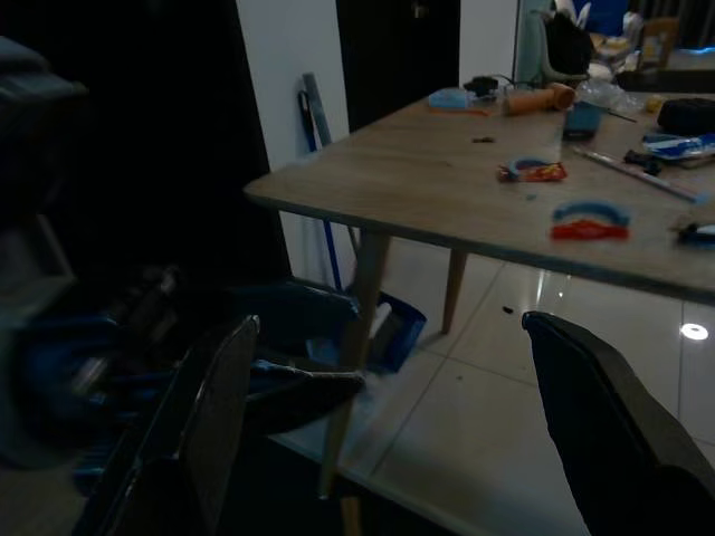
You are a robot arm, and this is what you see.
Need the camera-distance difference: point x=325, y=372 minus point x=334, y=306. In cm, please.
-4.5

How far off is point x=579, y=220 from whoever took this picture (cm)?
46.6

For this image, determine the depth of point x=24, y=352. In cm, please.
12.6

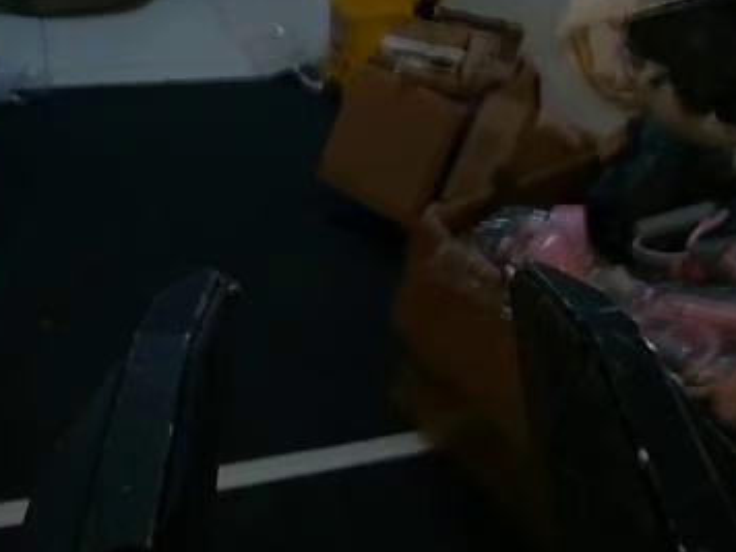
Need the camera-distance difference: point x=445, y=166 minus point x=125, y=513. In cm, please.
128.3

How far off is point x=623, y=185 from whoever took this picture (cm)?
107.2

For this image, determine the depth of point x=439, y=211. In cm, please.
102.3

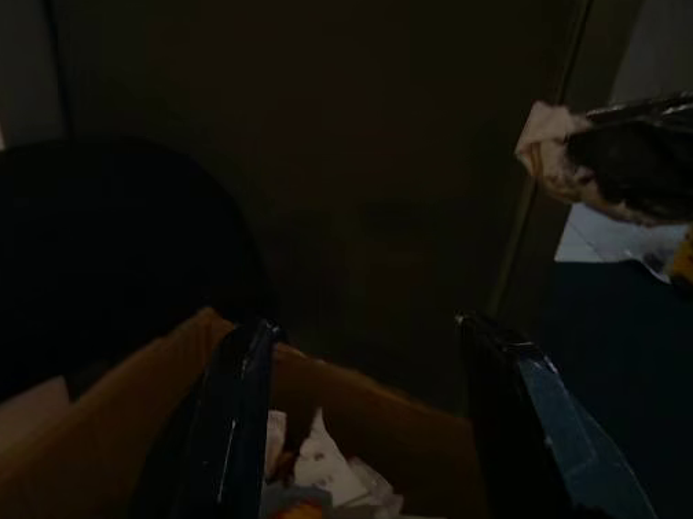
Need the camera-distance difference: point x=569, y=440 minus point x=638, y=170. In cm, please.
-7.4

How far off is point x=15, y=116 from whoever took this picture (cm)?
42.9

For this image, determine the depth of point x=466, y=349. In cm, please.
10.6

